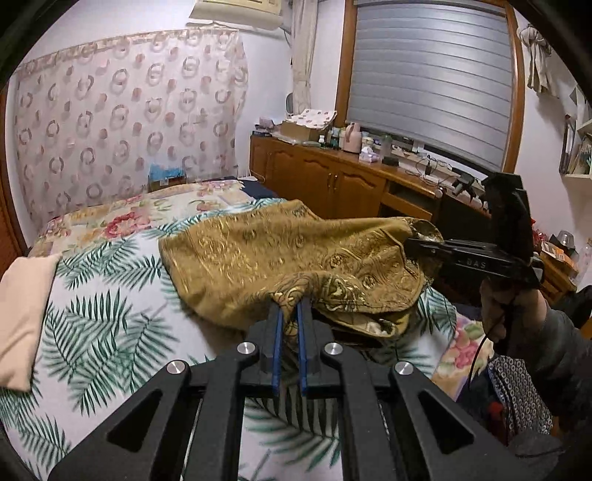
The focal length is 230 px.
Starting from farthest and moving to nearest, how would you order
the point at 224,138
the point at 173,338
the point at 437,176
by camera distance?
the point at 224,138 > the point at 437,176 > the point at 173,338

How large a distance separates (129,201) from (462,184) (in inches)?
75.76

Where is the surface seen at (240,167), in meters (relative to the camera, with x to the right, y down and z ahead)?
(-0.504, -0.842, 2.211)

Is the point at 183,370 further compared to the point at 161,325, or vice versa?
the point at 161,325

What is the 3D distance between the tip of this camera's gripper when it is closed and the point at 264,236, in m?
0.16

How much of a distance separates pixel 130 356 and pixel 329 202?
1528mm

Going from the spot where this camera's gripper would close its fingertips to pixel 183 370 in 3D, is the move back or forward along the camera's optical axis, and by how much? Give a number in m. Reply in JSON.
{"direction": "back", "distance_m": 0.068}

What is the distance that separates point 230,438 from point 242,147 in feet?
7.87

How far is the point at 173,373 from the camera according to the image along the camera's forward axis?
61 mm

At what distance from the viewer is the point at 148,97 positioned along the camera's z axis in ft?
4.36

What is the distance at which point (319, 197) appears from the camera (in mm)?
1630

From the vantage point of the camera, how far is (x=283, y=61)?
1.77 metres

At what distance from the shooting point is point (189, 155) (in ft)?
5.98

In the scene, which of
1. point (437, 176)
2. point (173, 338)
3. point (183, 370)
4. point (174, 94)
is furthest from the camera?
point (174, 94)

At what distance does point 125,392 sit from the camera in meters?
0.15

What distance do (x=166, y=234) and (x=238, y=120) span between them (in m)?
1.99

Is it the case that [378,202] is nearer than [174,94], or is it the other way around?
[378,202]

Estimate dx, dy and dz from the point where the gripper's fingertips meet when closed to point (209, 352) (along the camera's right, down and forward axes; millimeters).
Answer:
(-83, 72, 80)

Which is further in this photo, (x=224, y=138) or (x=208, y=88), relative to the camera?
(x=224, y=138)

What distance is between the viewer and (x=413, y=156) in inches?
52.29

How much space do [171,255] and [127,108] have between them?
1.93 metres

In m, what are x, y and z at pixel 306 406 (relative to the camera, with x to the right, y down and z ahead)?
(0.015, 0.142, 0.173)

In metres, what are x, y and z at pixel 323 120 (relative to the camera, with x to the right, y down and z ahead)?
(0.285, -1.078, 1.679)

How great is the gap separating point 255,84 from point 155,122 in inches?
39.81

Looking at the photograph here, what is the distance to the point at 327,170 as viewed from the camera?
1500 millimetres

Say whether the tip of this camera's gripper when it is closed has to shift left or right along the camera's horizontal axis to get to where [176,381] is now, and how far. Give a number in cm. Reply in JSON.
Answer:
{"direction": "left", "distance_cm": 3.6}

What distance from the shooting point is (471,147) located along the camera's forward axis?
3.309 feet
